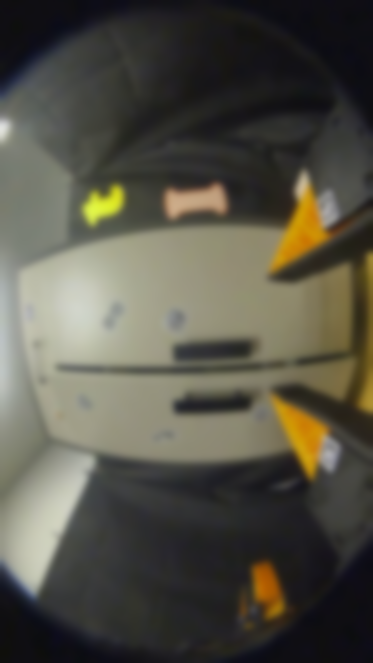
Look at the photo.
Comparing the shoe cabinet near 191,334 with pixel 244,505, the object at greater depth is pixel 244,505.
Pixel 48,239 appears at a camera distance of 36.9 inches.
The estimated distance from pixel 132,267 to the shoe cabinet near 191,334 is 6.5 inches.
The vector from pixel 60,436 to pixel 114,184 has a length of 44.5 inches.
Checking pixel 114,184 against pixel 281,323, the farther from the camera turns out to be pixel 114,184.
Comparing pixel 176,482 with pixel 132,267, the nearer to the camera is pixel 132,267.
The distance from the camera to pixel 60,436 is 18.1 inches.
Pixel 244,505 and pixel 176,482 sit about 14.3 inches from each other.
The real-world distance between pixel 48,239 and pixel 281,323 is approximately 54.5 inches.
